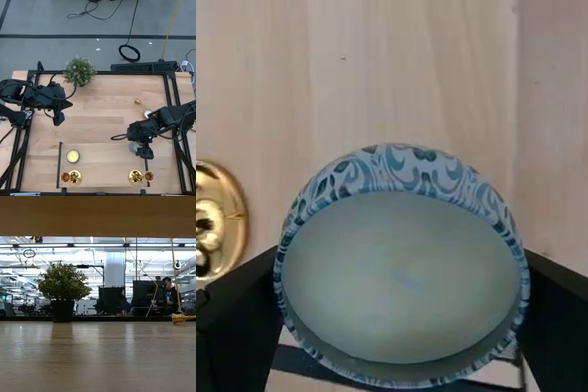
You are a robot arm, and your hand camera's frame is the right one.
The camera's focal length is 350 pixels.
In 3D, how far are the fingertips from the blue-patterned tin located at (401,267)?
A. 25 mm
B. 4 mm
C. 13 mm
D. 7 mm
A
